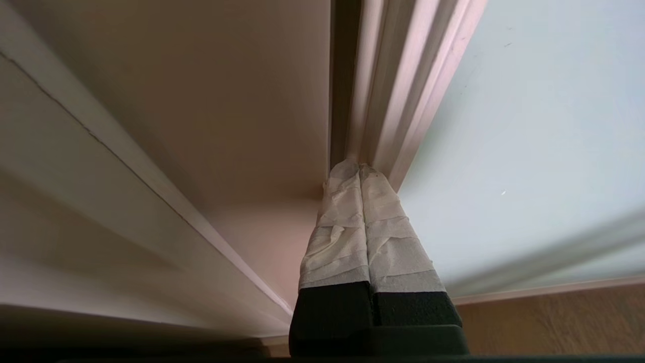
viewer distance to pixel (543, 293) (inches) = 31
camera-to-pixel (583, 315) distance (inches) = 31
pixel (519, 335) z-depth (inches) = 30
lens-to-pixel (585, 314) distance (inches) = 31
